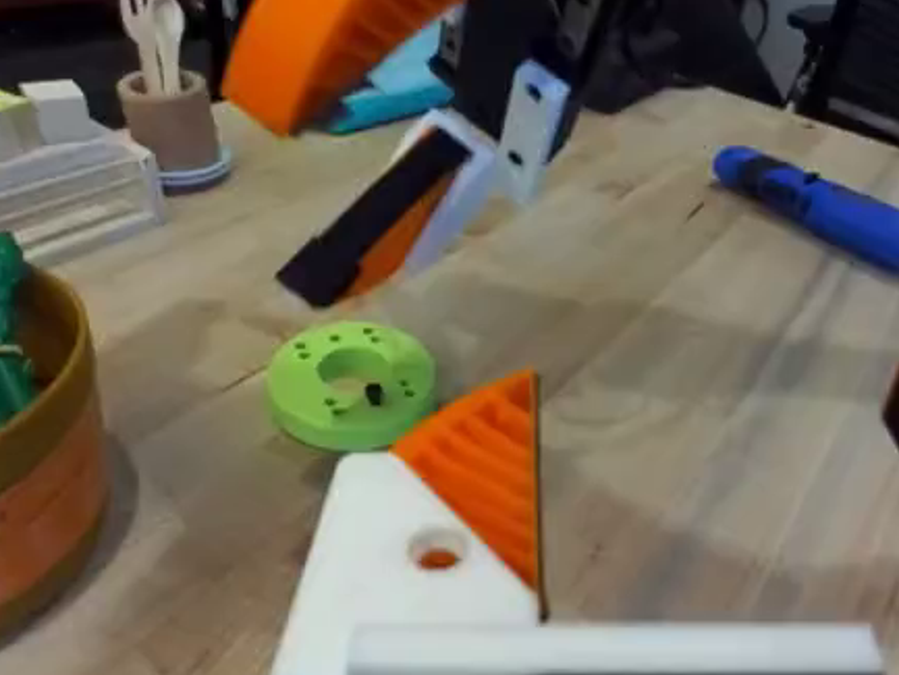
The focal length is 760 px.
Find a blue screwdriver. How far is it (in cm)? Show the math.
Pixel: (829, 204)
Endpoints: (822, 239), (848, 187)
Size in pixels = √((848 - 822)² + (239 - 187)²) = 58 px
Physical size ≈ 4.5 cm
Distance from the camera = focal length × physical size / size in pixels = 760 × 4.5 / 58 = 59.0 cm
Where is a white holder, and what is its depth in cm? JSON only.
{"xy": [30, 204], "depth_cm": 45.9}
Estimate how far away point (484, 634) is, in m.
0.09
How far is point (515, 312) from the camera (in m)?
0.50
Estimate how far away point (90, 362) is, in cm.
27.8
